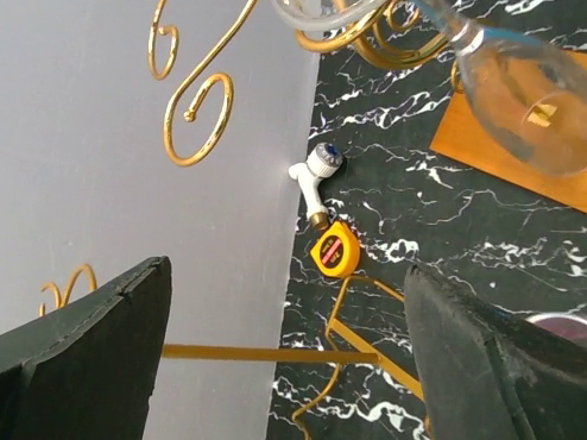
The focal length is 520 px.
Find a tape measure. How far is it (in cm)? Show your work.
Position in the image: (335, 251)
Edges: (321, 269), (354, 236)
Span in the image = √((354 − 321)² + (269 − 236)²) = 47 px
Actual span ≈ 5.8 cm
Depth = focal length × actual span / span in the image = 520 × 5.8 / 47 = 64.2 cm
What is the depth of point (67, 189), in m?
0.521
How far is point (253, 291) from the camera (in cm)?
65.9
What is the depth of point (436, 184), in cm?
53.4
